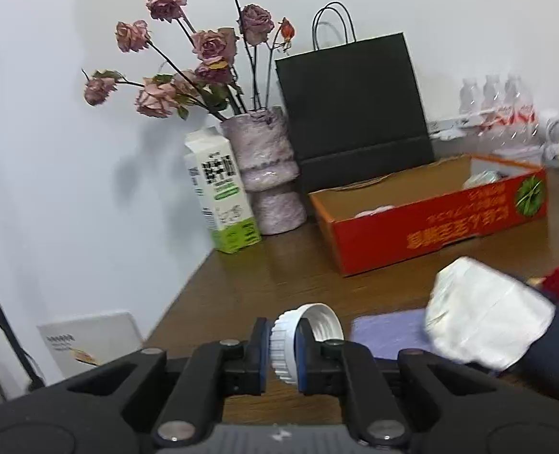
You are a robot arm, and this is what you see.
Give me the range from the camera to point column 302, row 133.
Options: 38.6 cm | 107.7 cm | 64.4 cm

64.4 cm

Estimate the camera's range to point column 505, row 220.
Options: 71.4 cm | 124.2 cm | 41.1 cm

41.1 cm

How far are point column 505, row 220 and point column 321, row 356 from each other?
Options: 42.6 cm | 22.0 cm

42.6 cm

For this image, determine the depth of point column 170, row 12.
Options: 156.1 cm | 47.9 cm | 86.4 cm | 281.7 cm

47.9 cm

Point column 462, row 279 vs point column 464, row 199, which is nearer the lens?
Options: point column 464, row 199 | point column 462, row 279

point column 462, row 279

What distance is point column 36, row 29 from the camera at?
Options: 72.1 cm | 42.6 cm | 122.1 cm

72.1 cm

